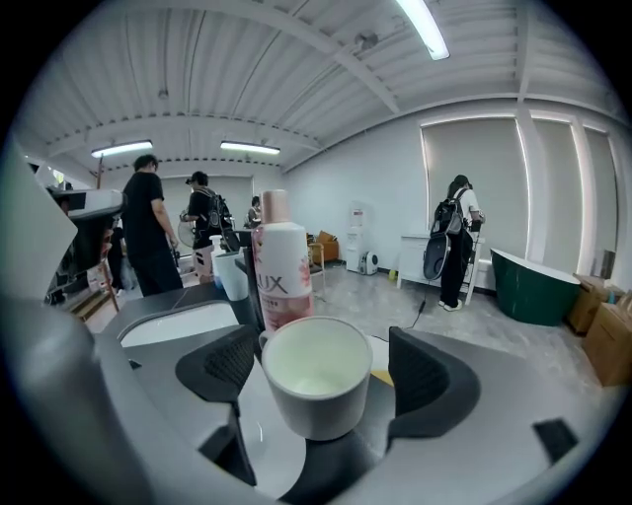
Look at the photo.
* **the pink bottle at x=278, y=269–pixel x=359, y=320 distance (feet):** 5.5
* **camera depth of the pink bottle at x=278, y=269 (feet):** 0.5
* **d(pixel x=403, y=217, pixel x=366, y=194) (feet):** 3.0
* **pixel x=232, y=204 → pixel x=213, y=224 length (feet):** 10.6
* **depth at pixel x=403, y=217 (feet):** 8.1
